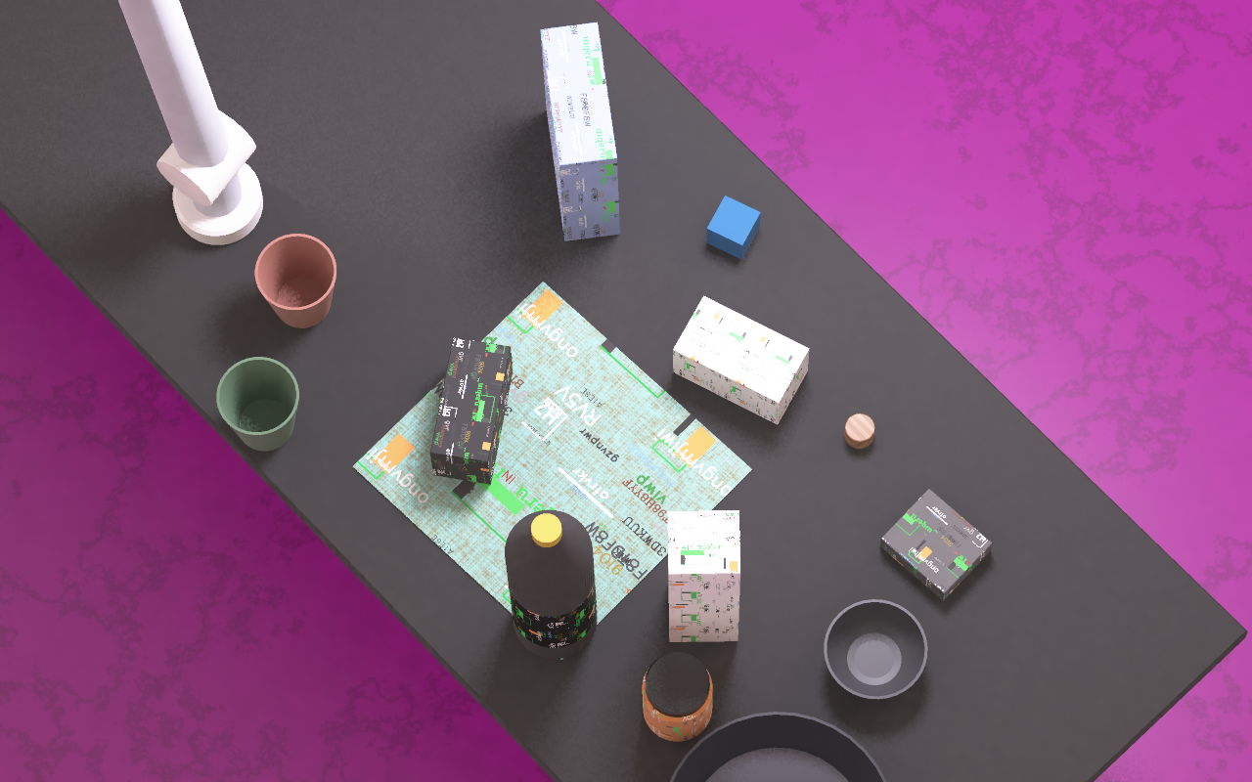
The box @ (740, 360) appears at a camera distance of 4.72 metres.
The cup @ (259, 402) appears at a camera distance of 4.79 metres.
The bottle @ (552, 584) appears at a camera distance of 4.46 metres.
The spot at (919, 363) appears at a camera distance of 4.80 metres.
